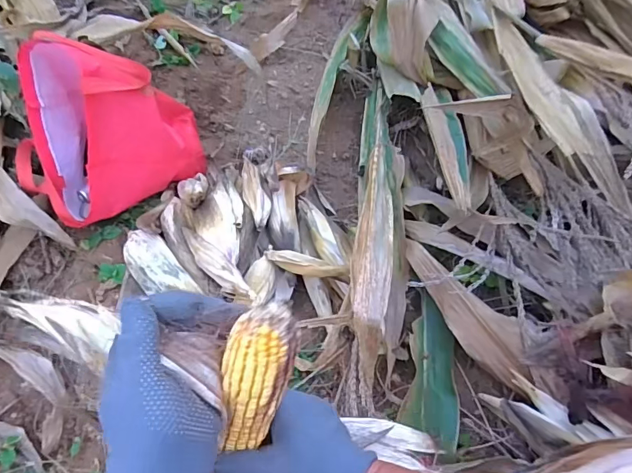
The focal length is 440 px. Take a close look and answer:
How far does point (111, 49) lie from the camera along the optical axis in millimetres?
1155

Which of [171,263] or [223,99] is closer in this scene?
[171,263]

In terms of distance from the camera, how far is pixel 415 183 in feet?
2.96

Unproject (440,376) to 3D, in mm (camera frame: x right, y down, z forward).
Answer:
(209, 237, 750)

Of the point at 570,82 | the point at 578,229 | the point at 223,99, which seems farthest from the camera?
the point at 223,99

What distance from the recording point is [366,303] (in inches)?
23.85

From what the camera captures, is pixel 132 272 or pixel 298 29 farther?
pixel 298 29

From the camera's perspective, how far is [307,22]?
1278 mm

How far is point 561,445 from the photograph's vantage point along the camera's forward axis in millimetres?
598

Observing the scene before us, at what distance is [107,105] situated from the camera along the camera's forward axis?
2.318 ft

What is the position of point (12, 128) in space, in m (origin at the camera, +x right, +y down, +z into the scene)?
(-0.748, -0.267, 1.052)

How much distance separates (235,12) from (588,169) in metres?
1.17

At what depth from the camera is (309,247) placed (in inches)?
33.67

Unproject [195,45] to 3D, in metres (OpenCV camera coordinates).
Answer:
(-0.367, -0.582, 1.318)

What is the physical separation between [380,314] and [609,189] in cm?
50.4

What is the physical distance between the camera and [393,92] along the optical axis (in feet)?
3.03

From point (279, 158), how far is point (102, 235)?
0.43 meters

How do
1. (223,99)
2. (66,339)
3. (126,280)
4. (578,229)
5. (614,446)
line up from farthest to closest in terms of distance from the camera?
(223,99) > (126,280) > (578,229) > (614,446) > (66,339)

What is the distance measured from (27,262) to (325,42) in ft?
2.99

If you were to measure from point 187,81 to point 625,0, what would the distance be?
1038 mm

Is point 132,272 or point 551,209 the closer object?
point 551,209

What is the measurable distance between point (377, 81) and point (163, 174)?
0.51m

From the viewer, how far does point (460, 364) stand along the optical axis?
755 mm
